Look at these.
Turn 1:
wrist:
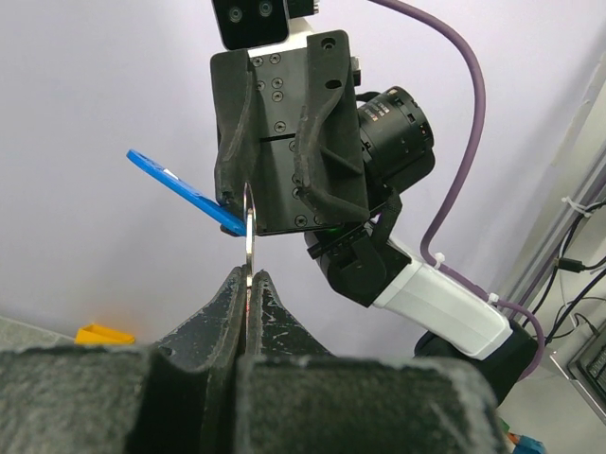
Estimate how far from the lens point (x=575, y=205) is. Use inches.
25.5 in.

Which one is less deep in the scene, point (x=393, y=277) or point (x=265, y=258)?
Point (x=393, y=277).

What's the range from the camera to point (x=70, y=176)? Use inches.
27.5 in.

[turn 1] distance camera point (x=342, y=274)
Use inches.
13.2 in.

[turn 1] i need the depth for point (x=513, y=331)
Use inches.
17.3 in.

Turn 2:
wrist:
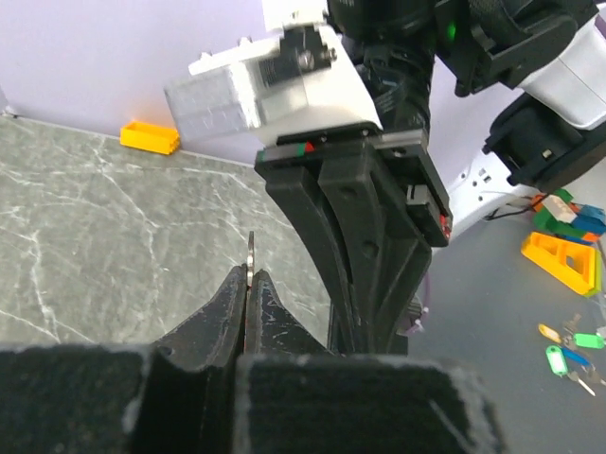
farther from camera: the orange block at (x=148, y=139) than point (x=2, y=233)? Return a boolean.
True

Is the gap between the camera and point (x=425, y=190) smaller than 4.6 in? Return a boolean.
False

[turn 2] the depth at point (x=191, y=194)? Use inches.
29.8 in.

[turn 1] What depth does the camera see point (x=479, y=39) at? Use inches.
24.9 in.

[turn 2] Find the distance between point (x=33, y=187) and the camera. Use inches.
27.4 in.

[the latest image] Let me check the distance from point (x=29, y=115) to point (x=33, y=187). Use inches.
8.5 in.

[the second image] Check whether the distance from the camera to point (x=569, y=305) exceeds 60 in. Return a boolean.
False

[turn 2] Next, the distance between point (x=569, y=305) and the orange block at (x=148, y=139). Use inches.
33.4 in.

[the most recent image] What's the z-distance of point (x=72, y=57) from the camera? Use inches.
27.5 in.

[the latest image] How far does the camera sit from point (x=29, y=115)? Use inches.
31.8 in.

